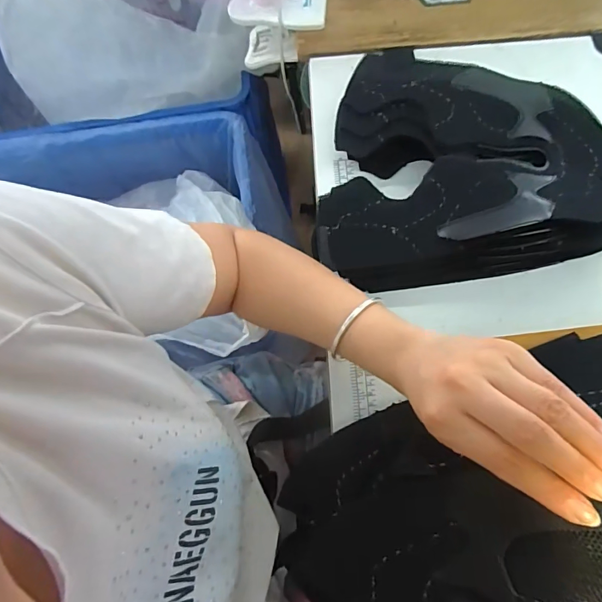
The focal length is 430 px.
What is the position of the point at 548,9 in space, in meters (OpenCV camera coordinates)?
(0.348, -0.410, 0.567)

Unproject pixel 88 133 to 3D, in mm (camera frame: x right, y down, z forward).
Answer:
(-397, -320, 879)

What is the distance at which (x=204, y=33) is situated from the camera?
869 millimetres

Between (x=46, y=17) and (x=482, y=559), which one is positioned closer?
(x=482, y=559)

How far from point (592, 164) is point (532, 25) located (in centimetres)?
28.6

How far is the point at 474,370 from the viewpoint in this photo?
23.3 centimetres

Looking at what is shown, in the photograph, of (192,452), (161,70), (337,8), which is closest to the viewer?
(192,452)

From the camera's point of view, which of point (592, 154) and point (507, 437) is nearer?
point (507, 437)

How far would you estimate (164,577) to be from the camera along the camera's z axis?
27.6 centimetres

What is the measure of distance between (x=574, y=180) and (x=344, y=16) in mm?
411

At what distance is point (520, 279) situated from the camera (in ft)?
1.448

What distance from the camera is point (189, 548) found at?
0.287m

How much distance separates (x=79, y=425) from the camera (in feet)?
0.764

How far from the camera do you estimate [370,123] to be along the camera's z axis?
48.5 cm

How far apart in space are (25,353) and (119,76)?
77.8 cm

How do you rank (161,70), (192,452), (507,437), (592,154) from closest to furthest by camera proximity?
(507,437)
(192,452)
(592,154)
(161,70)

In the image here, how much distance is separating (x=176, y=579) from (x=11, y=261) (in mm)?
214

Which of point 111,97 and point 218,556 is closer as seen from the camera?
point 218,556

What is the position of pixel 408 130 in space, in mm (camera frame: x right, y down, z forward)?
(121, -188, 464)

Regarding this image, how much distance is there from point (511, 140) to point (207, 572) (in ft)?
1.545

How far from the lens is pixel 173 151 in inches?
35.56

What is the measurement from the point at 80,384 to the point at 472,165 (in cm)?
38.8

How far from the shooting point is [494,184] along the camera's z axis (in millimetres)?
402
